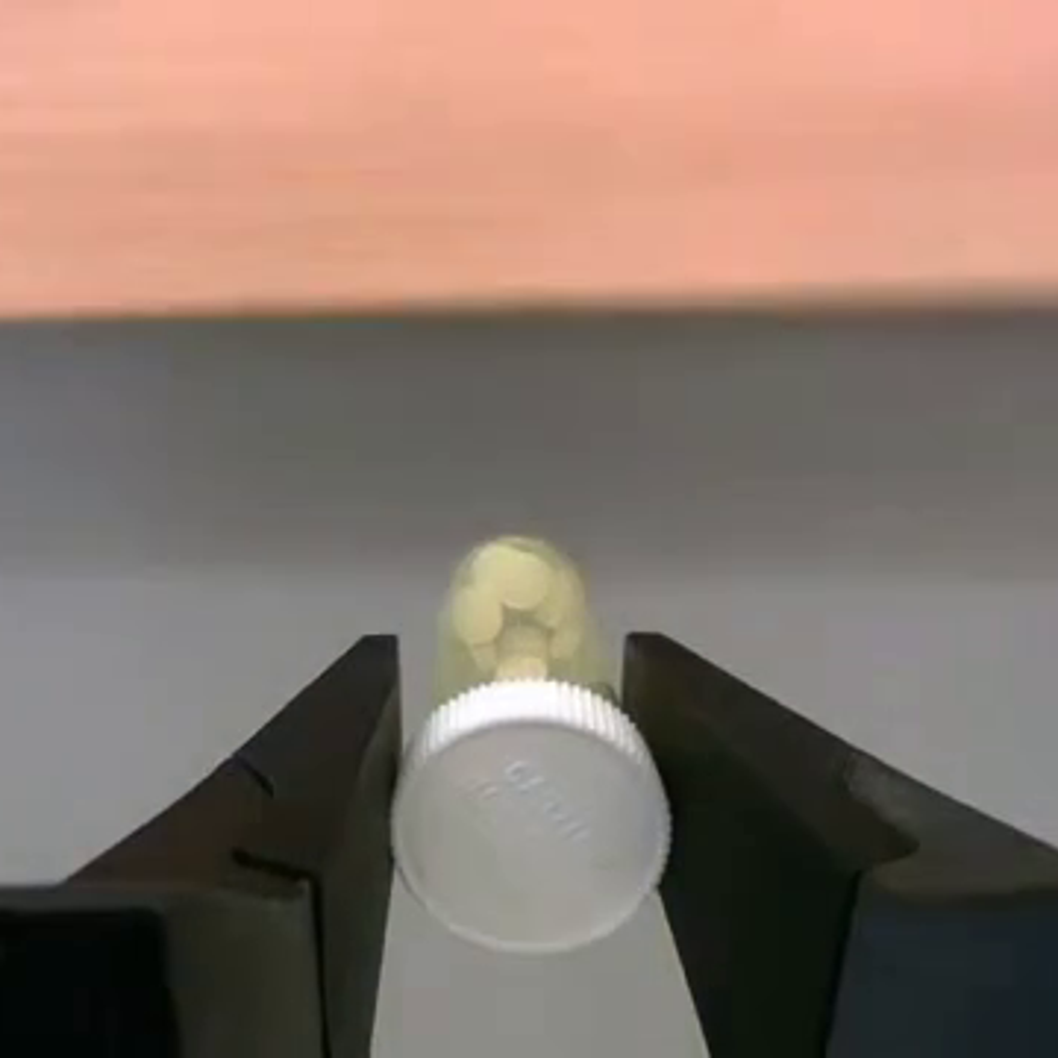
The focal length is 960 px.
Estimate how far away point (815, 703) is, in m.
0.204
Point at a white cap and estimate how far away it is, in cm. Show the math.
Position in the image: (530, 818)
Endpoints: (531, 680), (531, 950)
Size in the image = 950 - 680 = 270 px
True size ≈ 2.6 cm
Depth = focal length * true size / size in the image = 960 * 2.6 / 270 = 9.2 cm
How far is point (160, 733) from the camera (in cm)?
21.8
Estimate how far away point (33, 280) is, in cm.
15.8
